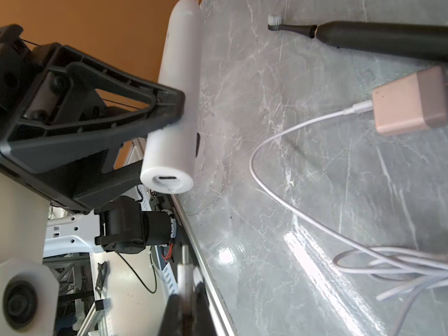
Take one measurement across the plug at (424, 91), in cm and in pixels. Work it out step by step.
Physical size: about 4.4 cm
Endpoints: (421, 70), (431, 128)
Apparent size = sqrt((431 - 421)^2 + (128 - 70)^2) = 59 px
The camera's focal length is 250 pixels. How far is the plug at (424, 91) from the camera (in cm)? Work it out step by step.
Depth = focal length * physical size / apparent size = 250 * 4.4 / 59 = 18.6 cm
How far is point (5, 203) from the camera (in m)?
0.123
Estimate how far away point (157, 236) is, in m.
0.464
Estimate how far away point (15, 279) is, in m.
0.105
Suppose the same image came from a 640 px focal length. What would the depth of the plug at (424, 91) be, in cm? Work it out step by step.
Depth = focal length * physical size / apparent size = 640 * 4.4 / 59 = 47.7 cm
